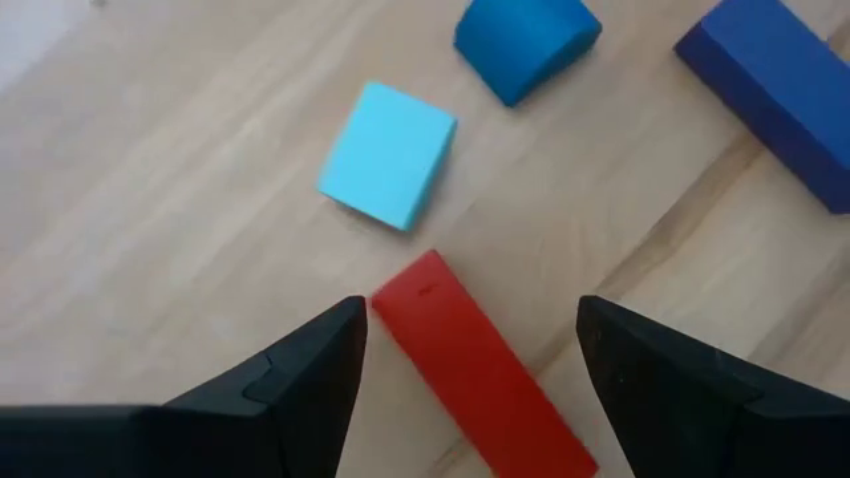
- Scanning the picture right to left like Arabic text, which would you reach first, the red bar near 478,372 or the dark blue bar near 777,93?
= the dark blue bar
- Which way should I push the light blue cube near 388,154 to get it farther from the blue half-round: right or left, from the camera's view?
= left
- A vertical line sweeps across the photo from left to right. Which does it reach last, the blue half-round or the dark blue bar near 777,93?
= the dark blue bar
